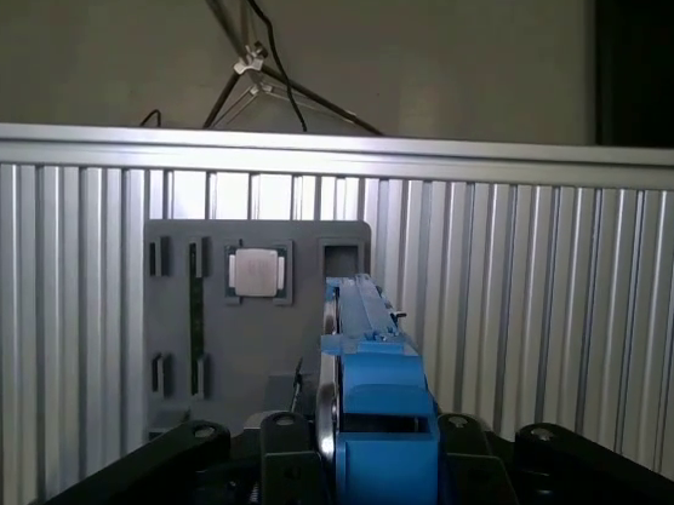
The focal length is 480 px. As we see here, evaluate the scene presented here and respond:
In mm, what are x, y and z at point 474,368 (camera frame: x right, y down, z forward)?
(129, 110, 458)

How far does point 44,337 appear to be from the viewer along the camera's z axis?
43.7 cm

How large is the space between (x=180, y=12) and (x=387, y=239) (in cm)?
112.3

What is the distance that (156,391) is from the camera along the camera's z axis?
42.1cm

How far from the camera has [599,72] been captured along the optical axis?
120.9 centimetres

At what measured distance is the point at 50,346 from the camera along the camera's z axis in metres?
0.43

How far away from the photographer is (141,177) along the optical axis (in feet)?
1.42

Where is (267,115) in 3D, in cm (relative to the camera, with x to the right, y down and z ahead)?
(-17.6, -34.5, 119.9)

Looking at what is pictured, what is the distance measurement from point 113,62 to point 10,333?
1047 millimetres

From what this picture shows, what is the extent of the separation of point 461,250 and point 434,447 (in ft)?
1.18

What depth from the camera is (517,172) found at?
0.45m

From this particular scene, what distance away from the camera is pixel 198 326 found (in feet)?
1.41

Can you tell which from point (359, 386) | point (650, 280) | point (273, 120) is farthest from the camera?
point (273, 120)

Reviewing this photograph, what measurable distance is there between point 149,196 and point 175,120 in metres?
0.92

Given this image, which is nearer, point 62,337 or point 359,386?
point 359,386

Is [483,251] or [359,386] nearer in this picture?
[359,386]

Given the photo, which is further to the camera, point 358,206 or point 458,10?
point 458,10

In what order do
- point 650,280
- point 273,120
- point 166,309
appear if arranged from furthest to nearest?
point 273,120 → point 650,280 → point 166,309

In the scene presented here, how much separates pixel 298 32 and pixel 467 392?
1079mm

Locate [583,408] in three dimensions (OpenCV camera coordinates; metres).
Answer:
(0.237, 0.150, 0.468)

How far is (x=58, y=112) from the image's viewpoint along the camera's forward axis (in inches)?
49.34

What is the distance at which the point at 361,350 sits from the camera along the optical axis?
126 mm

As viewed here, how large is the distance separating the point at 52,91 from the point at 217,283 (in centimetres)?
114.8
